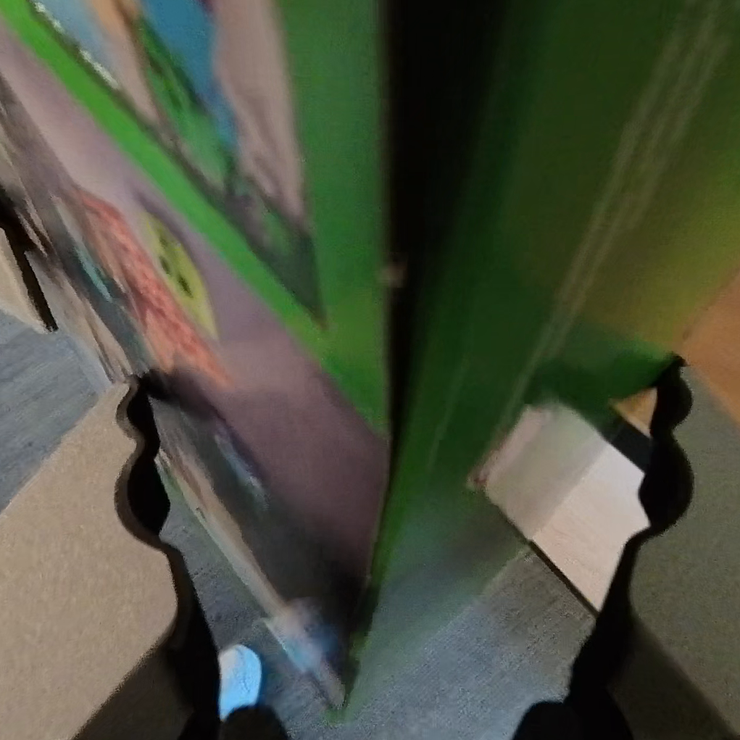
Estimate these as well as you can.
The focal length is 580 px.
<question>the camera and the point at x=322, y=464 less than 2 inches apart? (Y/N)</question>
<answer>N</answer>
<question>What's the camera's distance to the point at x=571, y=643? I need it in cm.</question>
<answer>89.2 centimetres</answer>
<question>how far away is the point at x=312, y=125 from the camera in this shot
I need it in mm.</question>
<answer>39 millimetres</answer>
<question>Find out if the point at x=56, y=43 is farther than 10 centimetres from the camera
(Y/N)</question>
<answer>N</answer>
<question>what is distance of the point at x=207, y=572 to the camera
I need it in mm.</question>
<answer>1158 millimetres</answer>
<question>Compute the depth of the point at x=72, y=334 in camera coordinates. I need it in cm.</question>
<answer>19.7 centimetres</answer>
